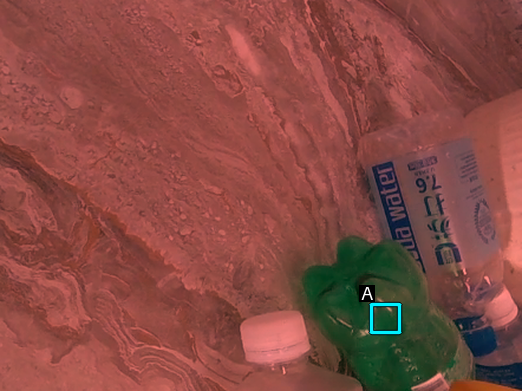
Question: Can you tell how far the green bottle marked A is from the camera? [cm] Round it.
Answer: Approx. 23 centimeters.

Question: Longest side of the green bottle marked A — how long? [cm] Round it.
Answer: Approx. 8 centimeters.

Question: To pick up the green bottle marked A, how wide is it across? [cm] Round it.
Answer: Approx. 6 centimeters.

